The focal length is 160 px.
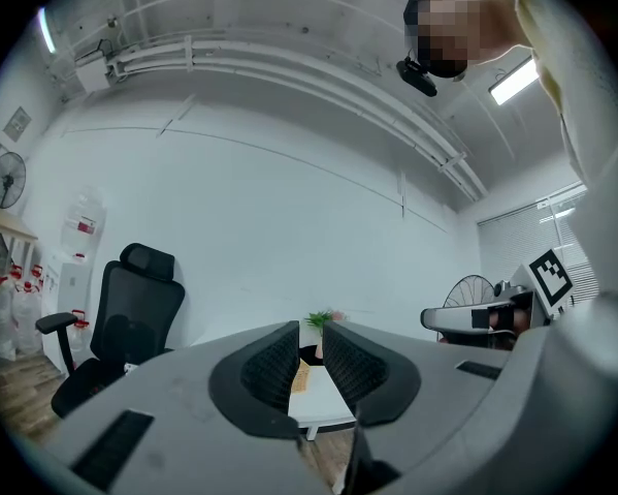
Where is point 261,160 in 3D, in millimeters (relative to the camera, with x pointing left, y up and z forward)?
(363, 666, 1073)

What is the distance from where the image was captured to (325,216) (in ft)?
3.762

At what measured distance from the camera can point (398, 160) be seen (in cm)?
166.8

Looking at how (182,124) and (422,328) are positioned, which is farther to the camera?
(422,328)

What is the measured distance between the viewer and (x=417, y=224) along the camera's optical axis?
58.34 inches

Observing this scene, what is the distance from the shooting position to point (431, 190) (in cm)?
178.7

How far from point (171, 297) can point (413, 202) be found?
2277 millimetres

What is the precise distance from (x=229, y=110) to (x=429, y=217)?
2.453m

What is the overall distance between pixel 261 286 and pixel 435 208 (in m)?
2.262

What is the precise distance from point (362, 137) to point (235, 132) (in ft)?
4.466

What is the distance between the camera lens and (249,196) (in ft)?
3.265

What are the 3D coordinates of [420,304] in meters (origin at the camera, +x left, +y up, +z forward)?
(-1.069, -0.548, 1.271)

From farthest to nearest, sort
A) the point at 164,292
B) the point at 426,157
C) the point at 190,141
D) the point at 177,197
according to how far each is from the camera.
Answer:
the point at 426,157, the point at 190,141, the point at 177,197, the point at 164,292

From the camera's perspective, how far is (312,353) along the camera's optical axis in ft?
2.710

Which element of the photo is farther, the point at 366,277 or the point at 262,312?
the point at 366,277

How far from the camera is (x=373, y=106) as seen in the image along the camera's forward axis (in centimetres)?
104.2

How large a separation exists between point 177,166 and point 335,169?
127.2 centimetres

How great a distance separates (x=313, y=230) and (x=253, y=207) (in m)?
0.443

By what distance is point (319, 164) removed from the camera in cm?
123.1

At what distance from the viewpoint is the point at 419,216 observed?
1.526 m

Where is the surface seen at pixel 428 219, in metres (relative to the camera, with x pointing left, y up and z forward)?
(-1.427, 0.327, 1.584)

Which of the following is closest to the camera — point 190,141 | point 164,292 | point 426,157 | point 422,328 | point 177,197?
point 164,292
